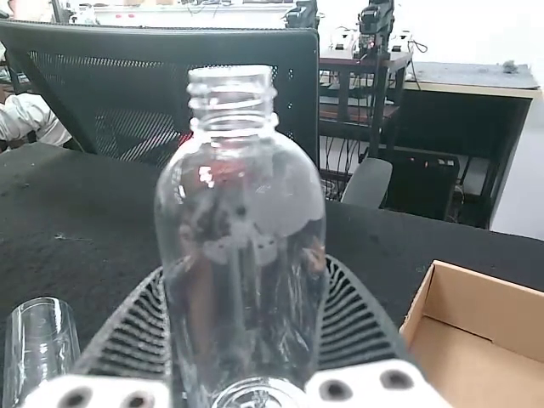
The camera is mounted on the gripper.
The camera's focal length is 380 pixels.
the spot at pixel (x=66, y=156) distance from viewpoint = 575 millimeters
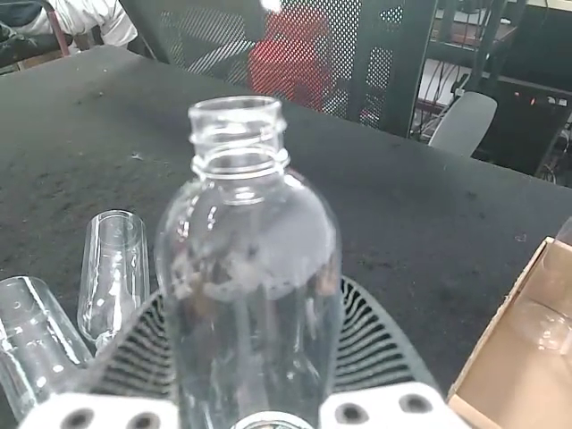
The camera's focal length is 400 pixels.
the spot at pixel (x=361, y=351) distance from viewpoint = 117 millimeters
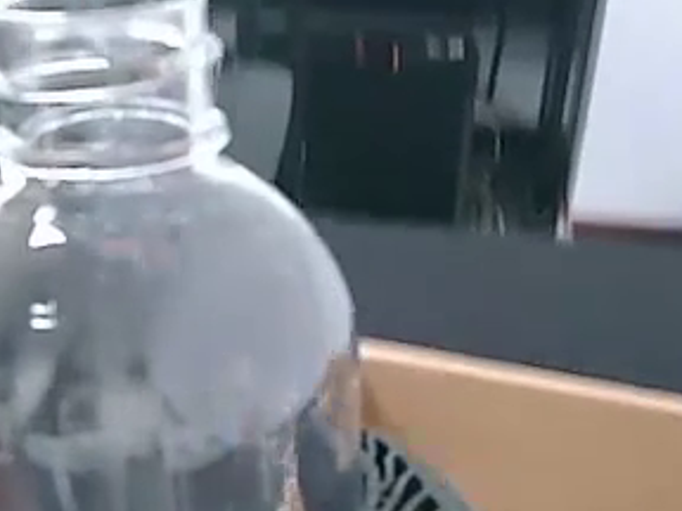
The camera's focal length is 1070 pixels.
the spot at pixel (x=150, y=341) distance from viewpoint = 119 millimeters
